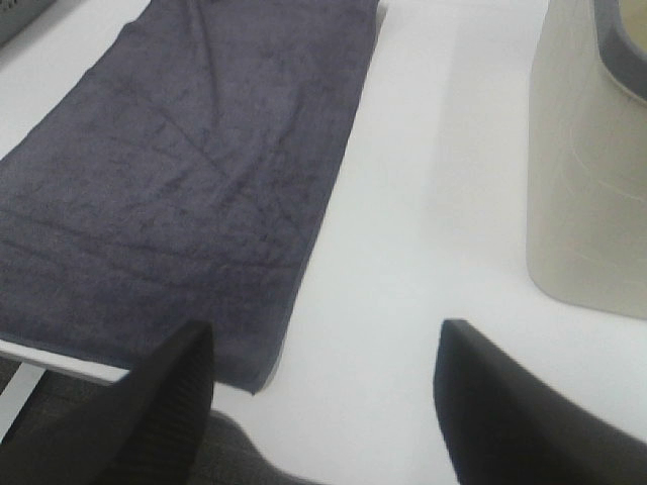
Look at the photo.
**Identify whichever of the point at (x=159, y=160) and the point at (x=645, y=333) lies farther from the camera.**
It would be the point at (x=159, y=160).

**Find the distance between the point at (x=287, y=128) and the camera.**
Around 510 mm.

**Less than 1000 mm from the camera: is that where the point at (x=165, y=156) is? True or false?**
True.

**Could you estimate how far the point at (x=313, y=73) is from the camera?**
Its depth is about 566 mm.

**Give an estimate of the distance between the point at (x=587, y=354) and the point at (x=307, y=384).**
approx 200 mm

**Work out how far the point at (x=587, y=354) is from the camera's viewpoint.**
I'd say 363 mm.

**Give the 3D distance separating the point at (x=645, y=333) and the point at (x=287, y=128).**
Best guess: 351 mm.

**Find the depth of the point at (x=307, y=384).**
353 mm, roughly.

